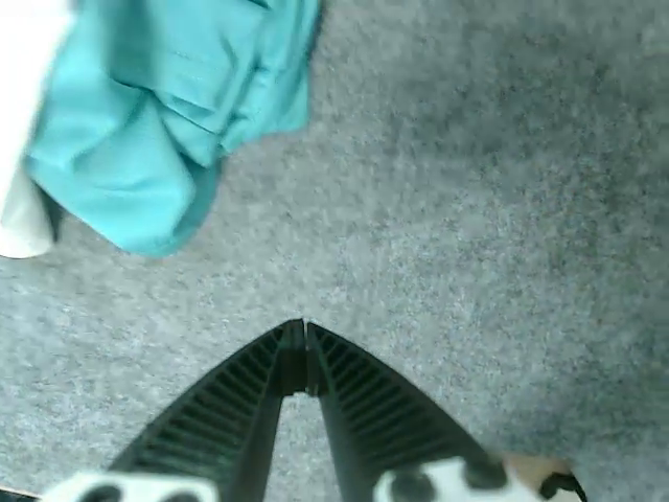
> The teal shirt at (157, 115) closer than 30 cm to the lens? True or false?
True
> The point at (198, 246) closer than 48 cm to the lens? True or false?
True
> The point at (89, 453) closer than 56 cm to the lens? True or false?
True
